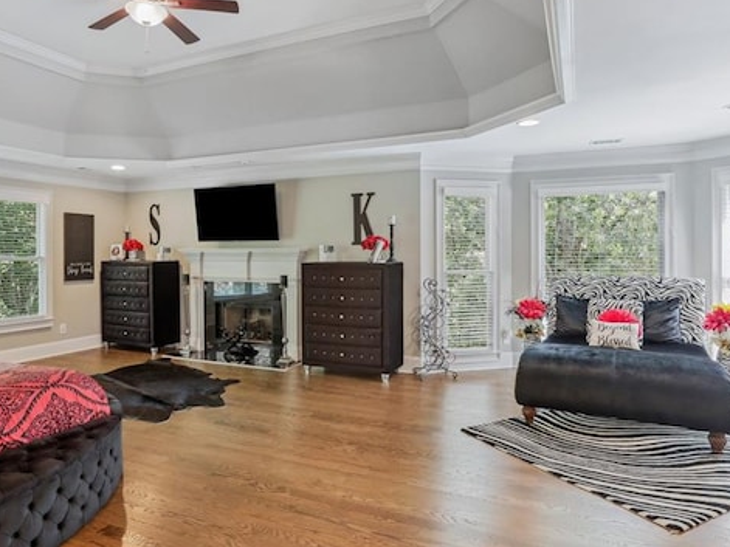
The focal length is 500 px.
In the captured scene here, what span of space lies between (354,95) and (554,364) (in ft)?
10.4

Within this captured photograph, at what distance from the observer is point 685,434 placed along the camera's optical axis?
13.1ft

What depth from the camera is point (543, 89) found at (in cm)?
392

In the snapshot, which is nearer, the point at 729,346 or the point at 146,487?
the point at 146,487

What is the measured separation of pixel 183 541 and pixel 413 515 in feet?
3.90

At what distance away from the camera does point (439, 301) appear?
5.84 meters

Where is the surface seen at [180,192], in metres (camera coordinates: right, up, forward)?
(-2.68, 1.17, 6.99)

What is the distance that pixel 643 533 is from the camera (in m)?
2.64

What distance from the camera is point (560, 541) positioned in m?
2.55

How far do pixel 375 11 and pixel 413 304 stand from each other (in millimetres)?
3166

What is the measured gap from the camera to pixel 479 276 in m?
6.06

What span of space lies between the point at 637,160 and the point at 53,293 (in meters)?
7.40

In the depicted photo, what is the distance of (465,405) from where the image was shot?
15.3 feet

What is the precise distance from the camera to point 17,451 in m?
2.32

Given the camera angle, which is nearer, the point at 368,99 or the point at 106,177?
the point at 368,99

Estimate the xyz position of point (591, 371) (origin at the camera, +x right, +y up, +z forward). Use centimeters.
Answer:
(170, -73, 392)

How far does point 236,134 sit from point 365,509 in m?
4.57

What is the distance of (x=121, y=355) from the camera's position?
6515 mm

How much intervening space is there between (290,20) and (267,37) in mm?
407

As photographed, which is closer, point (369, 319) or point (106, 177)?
point (369, 319)

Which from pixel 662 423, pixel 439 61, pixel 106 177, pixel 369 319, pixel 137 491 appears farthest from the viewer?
pixel 106 177

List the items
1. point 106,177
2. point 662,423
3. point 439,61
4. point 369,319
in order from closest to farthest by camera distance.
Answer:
point 662,423 → point 439,61 → point 369,319 → point 106,177

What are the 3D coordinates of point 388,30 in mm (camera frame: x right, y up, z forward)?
(190, 2060, 4151)
